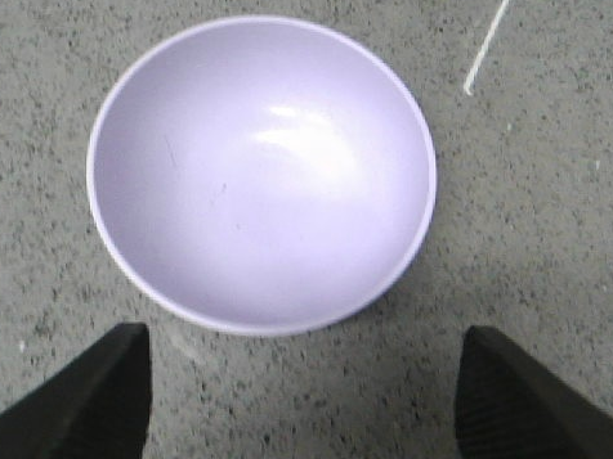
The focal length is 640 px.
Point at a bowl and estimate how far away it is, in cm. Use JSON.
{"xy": [262, 167], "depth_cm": 29.5}
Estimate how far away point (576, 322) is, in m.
0.29
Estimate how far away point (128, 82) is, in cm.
25.5
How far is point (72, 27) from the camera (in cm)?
33.2
